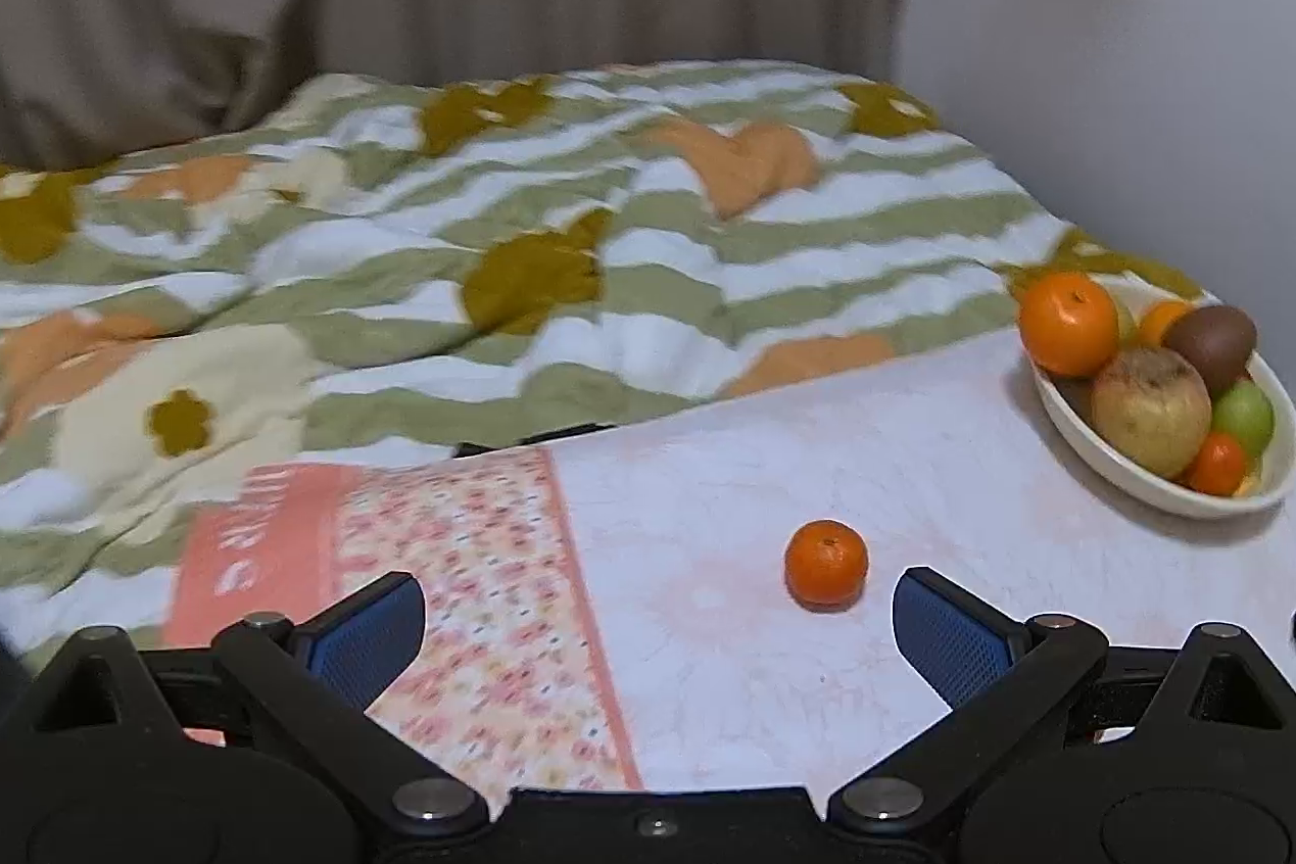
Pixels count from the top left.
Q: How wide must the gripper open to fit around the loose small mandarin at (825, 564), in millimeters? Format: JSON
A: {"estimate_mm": 36}
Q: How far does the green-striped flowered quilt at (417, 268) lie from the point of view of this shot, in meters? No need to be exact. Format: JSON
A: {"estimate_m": 0.78}
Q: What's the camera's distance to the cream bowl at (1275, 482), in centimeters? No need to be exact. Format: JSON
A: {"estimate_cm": 33}
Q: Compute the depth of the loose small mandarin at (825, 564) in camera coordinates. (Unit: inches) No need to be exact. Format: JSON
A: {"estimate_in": 12}
